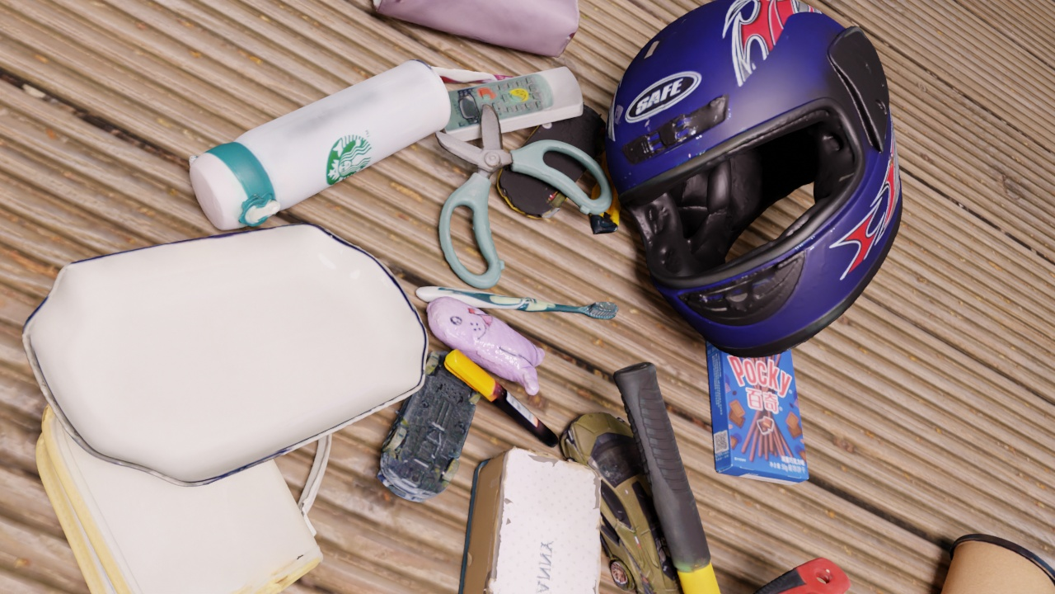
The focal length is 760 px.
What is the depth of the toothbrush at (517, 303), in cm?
65.6
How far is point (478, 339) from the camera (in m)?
0.584
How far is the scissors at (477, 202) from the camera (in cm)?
67.3
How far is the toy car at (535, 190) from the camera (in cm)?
72.8
